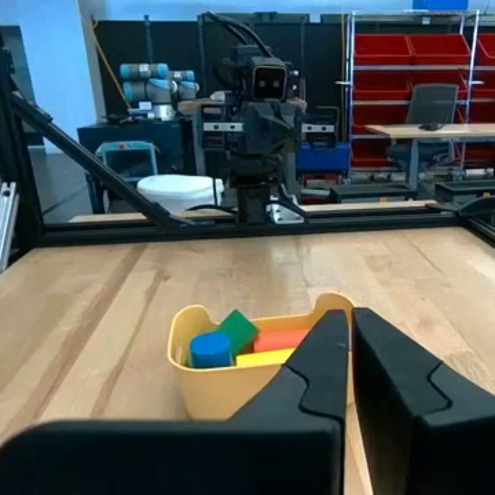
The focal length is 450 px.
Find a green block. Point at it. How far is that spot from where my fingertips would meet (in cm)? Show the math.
Where the fingertips would meet: at (347, 324), depth ~ 10.9 cm
Green block: at (241, 330), depth ~ 37.4 cm
Ahead = object depth - fingertip depth = 37.4 - 10.9 = 26.5 cm
Right of the fingertips ~ -6.4 cm
Down from the fingertips ~ 5.0 cm
Total distance = sqrt(ahead**2 + right**2 + down**2) = sqrt(26.5**2 + (-6.4)**2 + 5.0**2) = 27.7 cm
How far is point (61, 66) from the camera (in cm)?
408.7
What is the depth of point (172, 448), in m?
0.036
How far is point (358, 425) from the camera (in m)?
0.329
